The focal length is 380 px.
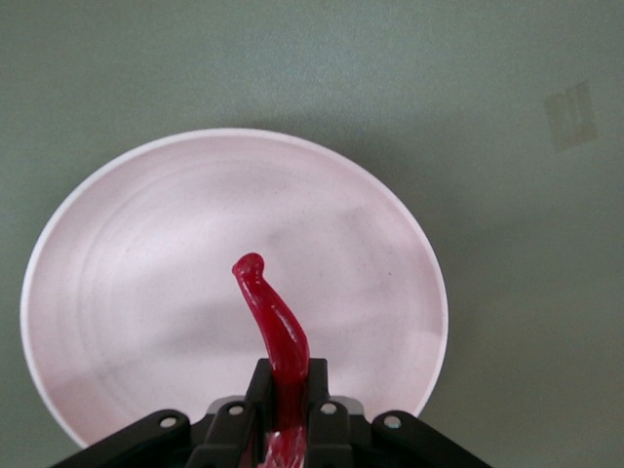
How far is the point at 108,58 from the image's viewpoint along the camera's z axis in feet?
0.558

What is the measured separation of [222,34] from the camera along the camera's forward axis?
17.0 centimetres

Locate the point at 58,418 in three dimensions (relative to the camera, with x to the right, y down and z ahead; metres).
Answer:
(-0.121, 0.085, 0.176)

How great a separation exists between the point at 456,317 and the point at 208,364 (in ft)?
0.468

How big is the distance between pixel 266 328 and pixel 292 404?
0.099 feet

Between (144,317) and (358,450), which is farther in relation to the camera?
(144,317)

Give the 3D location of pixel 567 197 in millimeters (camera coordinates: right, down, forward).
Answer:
(135, -22, 201)

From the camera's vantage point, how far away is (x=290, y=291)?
200 millimetres

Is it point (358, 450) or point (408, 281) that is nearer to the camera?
point (358, 450)

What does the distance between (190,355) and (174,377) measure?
0.054ft

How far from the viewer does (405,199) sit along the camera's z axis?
0.196 meters

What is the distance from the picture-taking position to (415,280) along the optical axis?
7.54 inches

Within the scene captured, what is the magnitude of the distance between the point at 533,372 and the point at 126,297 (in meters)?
0.240

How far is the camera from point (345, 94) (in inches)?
7.08

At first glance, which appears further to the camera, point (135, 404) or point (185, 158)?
point (135, 404)

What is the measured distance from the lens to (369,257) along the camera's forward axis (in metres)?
0.196

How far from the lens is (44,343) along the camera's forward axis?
0.178 m

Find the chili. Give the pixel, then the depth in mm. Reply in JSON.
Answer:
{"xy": [277, 327], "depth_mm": 142}

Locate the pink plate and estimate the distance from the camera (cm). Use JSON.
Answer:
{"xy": [146, 292], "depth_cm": 19.3}
